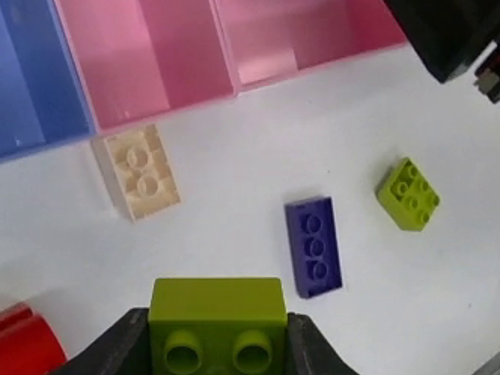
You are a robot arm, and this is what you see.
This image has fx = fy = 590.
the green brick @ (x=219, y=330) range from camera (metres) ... 0.14
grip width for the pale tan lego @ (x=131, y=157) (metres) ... 0.03
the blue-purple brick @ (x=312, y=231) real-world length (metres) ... 0.06
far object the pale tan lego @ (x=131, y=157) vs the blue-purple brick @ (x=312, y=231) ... blue-purple brick
